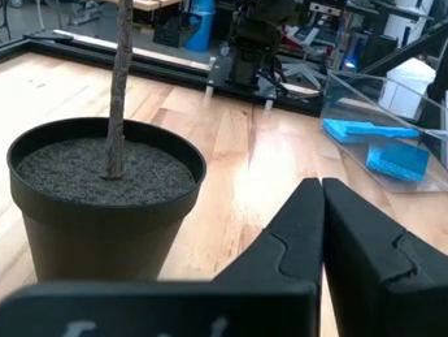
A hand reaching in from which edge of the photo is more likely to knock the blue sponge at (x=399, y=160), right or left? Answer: Right
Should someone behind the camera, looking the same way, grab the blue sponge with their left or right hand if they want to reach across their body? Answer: Left
